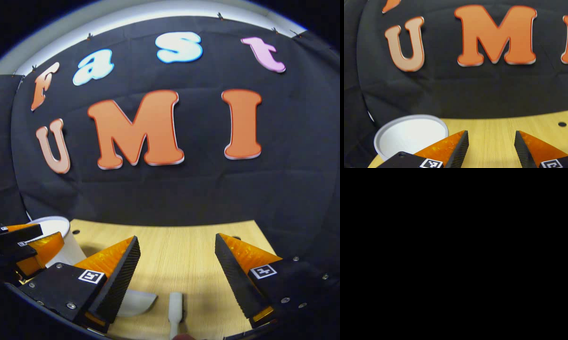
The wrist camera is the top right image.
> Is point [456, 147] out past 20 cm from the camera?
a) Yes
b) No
b)
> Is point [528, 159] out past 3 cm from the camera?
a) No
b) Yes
b)
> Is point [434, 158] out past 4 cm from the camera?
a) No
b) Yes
b)
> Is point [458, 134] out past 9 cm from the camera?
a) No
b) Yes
b)
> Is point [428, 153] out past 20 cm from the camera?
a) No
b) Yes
a)
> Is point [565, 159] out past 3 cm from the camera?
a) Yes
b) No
a)
